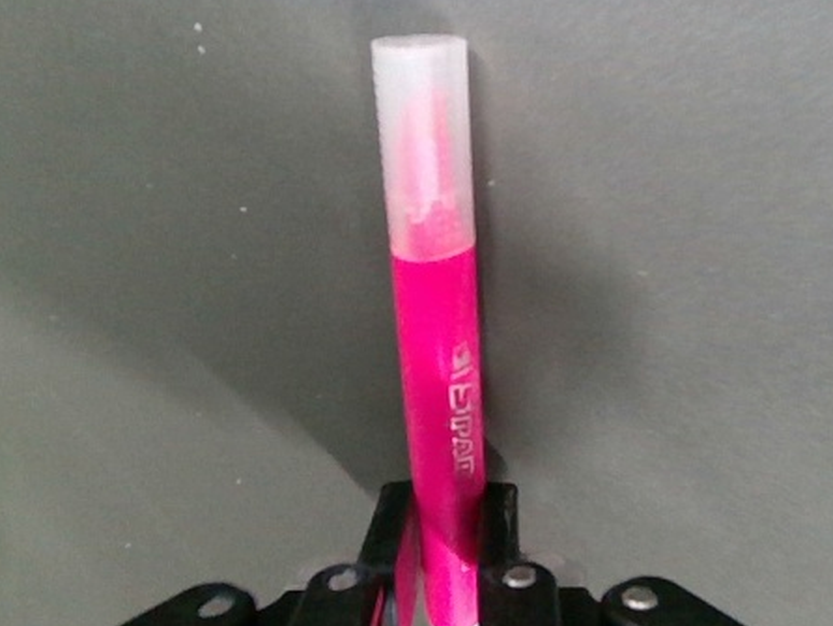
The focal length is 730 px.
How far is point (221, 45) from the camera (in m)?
0.13
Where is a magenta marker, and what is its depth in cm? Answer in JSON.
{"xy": [441, 369], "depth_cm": 13.2}
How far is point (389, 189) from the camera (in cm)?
12.3
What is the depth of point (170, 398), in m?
0.17
